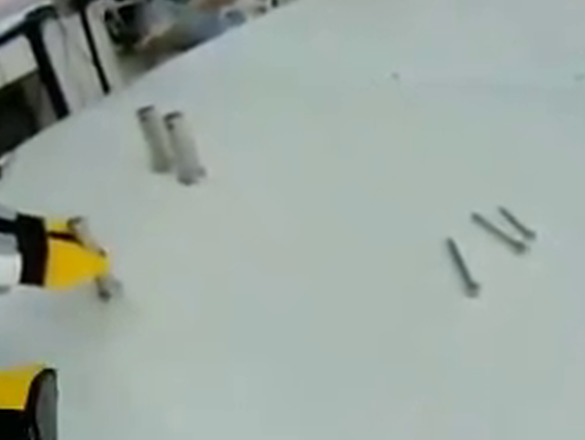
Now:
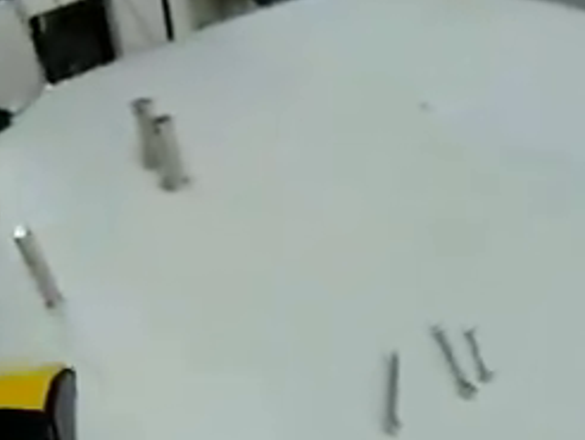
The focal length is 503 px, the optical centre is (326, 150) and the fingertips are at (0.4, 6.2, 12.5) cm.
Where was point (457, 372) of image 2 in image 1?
[506, 237]
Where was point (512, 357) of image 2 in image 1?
[544, 219]
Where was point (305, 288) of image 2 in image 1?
[348, 216]
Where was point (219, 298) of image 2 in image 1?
[273, 244]
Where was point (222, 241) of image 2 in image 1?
[256, 205]
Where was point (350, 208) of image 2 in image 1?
[359, 155]
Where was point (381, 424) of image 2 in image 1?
[459, 288]
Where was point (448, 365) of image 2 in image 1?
[496, 235]
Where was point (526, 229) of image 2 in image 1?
[515, 136]
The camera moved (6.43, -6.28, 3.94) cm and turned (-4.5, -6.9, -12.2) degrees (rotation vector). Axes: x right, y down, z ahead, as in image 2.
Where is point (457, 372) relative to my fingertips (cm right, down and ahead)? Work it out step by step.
Same point in image 1: (506, 237)
Lens distortion: too large to triangulate
Depth by eye ≈ 25.2 cm
Right of the camera ≈ 7.2 cm
Down from the camera ≈ 12.2 cm
From the fingertips = (right, down, depth) - fingertips = (7.2, 12.2, 25.2) - (0.4, 6.2, 12.5) = (6.8, 6.0, 12.7) cm
Would closing now pinch that exact spot? no
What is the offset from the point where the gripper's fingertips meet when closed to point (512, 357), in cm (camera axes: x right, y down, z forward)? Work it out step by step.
Same point in image 1: (544, 219)
Lens distortion: too large to triangulate
Depth by eye ≈ 25.6 cm
Right of the camera ≈ 10.6 cm
Down from the camera ≈ 11.8 cm
From the fingertips = (right, down, depth) - fingertips = (10.6, 11.8, 25.6) - (0.4, 6.2, 12.5) = (10.2, 5.6, 13.1) cm
Would closing now pinch that exact spot? no
